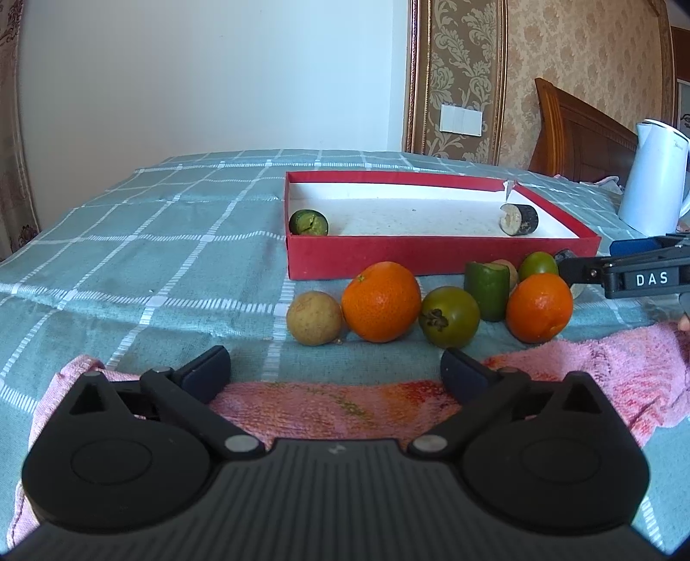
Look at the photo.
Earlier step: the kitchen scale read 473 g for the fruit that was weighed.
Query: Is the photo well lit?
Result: Yes, the scene is lit well enough to see the objects clearly.
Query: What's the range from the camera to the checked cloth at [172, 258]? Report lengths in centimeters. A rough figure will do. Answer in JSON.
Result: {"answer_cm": 25}
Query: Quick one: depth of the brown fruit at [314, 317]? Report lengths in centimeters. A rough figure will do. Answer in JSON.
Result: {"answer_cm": 16}
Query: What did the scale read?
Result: 473 g
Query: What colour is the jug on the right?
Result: The jug is white.
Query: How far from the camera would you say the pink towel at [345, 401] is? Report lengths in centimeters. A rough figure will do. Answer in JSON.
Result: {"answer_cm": 12}
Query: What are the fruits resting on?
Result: They are resting on a surface covered by a checked cloth.
